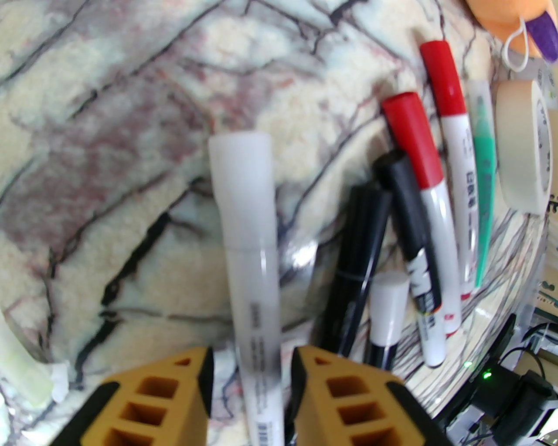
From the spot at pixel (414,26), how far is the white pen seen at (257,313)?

It comes to 14.9 cm.

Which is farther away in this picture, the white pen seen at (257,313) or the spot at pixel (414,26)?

The spot at pixel (414,26), it's more distant.

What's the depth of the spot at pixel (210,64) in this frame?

I'd estimate 7.8 cm.

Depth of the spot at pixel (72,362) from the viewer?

7.6 cm.

